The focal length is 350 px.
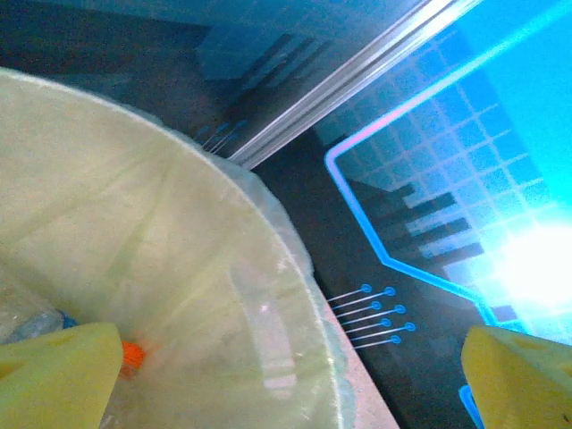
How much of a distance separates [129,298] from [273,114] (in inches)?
14.22

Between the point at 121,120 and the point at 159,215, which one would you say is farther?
the point at 159,215

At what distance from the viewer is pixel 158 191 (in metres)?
0.202

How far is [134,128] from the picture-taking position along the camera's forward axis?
0.548ft

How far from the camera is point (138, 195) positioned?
205 millimetres

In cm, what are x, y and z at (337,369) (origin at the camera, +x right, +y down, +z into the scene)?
(2.9, 8.7, 19.3)

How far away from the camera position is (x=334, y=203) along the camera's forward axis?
617 millimetres

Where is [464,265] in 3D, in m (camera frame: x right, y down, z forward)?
(0.275, 0.080, 0.534)

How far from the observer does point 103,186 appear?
19.8 cm

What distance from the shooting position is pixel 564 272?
0.466 metres

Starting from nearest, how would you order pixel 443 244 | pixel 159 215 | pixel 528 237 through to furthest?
pixel 159 215
pixel 528 237
pixel 443 244

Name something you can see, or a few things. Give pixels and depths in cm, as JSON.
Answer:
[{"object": "orange cap", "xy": [130, 355], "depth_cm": 29.2}]

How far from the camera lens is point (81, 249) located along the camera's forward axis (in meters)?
0.245

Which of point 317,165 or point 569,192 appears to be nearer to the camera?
point 569,192

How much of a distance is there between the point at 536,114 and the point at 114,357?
20.25 inches

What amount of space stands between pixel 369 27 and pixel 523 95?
0.210 metres

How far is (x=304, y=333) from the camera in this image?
200 millimetres

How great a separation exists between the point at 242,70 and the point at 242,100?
0.250 feet
